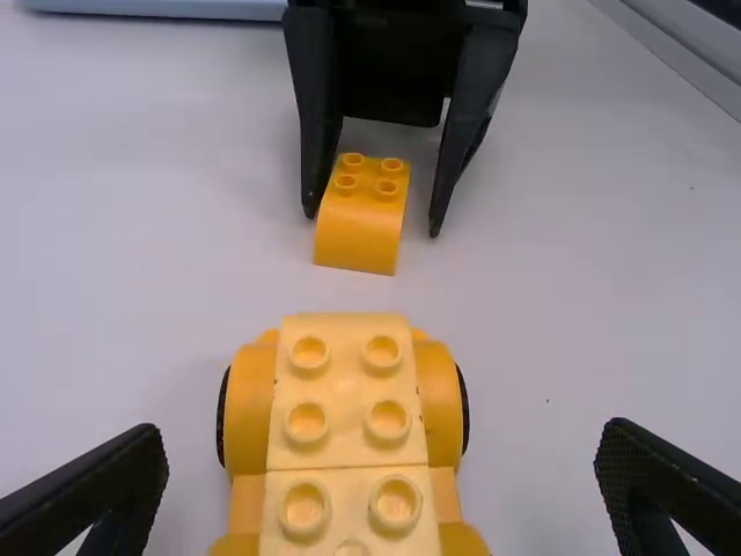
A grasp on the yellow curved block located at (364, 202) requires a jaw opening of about 3.1 centimeters.
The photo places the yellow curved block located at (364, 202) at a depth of 17.2 centimeters.
